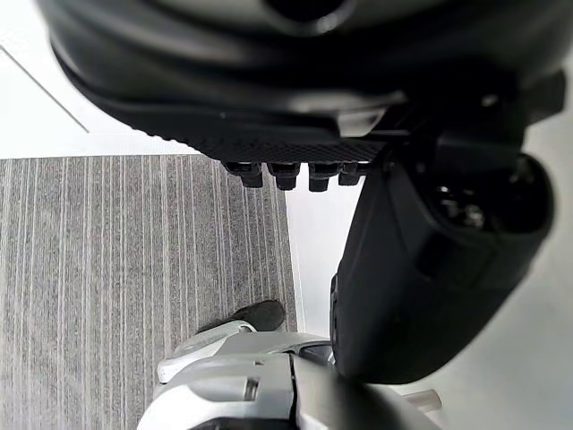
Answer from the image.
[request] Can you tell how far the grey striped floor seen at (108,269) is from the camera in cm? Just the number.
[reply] 55.8
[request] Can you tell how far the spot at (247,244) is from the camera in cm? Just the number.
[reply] 61.7
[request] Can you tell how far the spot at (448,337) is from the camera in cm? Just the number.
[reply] 5.8
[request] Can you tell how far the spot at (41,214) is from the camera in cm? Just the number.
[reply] 55.3
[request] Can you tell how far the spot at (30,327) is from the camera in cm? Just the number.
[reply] 51.4
